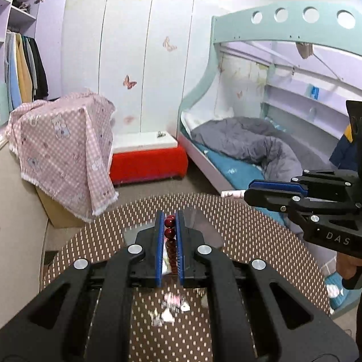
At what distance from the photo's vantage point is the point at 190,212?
0.324 meters

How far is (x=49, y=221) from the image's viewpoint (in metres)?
1.025

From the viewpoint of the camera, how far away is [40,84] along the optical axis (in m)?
0.815

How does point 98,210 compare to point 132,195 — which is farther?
point 132,195

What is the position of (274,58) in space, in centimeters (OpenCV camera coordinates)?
(117.8, -145.6, 152.0)

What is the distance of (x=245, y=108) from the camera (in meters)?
1.856

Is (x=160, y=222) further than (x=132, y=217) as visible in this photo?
No

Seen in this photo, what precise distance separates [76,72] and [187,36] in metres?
1.051

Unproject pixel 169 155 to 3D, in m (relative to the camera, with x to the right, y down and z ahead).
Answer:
(-0.097, -0.219, 1.485)

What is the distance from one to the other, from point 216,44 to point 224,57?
6.86 inches

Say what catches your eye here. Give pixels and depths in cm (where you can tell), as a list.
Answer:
- dark red bead bracelet (169, 228)
- round brown polka-dot table (254, 238): 35.3 cm
- box (57, 212): 95.3 cm
- red-and-white chest (148, 164): 145.6 cm

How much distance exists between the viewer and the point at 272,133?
139.8 cm

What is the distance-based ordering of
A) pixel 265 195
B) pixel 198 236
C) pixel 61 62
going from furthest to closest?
pixel 61 62 > pixel 265 195 > pixel 198 236

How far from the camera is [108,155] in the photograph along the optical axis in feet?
4.064

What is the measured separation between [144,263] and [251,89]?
2.170m

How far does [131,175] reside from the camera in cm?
144.4

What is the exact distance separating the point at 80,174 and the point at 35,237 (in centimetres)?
51.5

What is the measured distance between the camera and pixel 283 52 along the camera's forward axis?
1.354m
